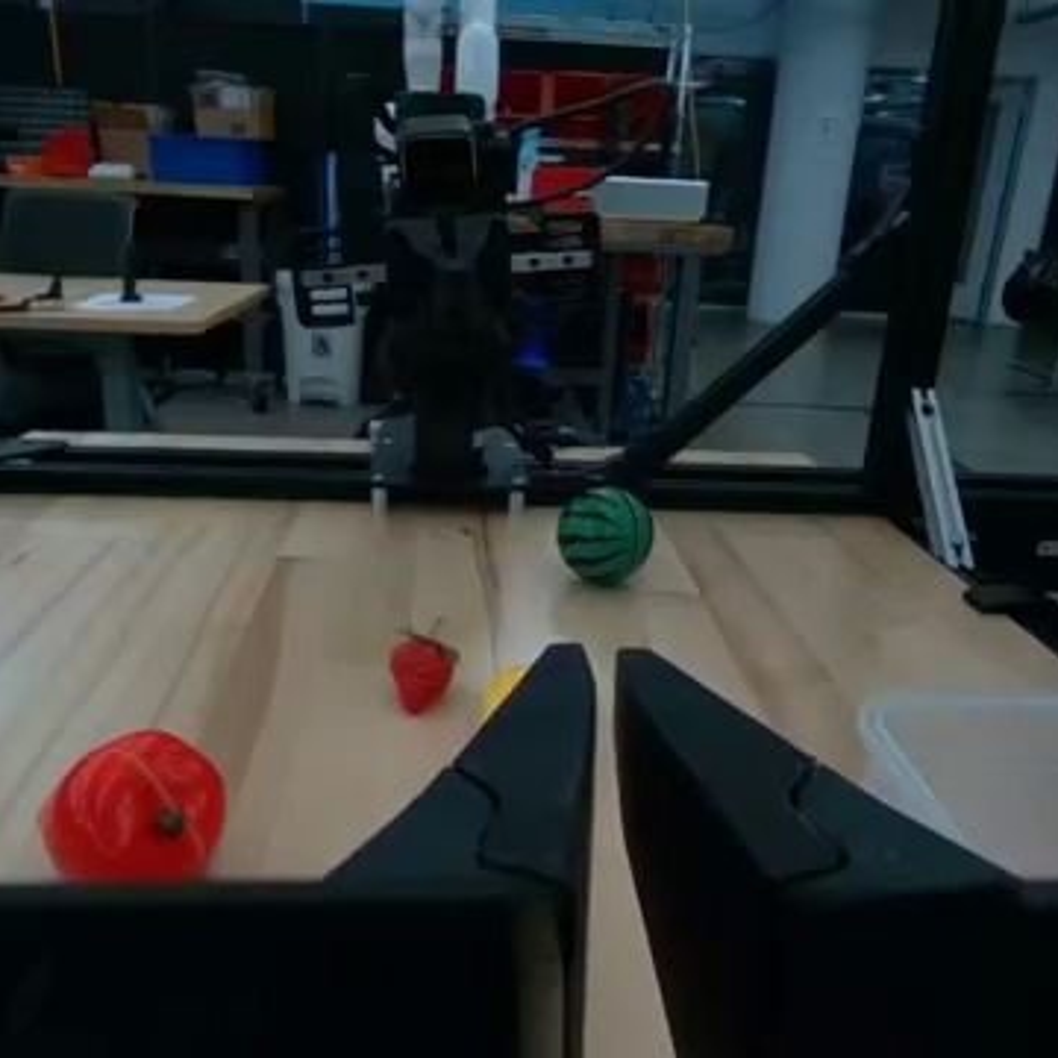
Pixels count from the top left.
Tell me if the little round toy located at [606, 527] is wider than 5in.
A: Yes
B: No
B
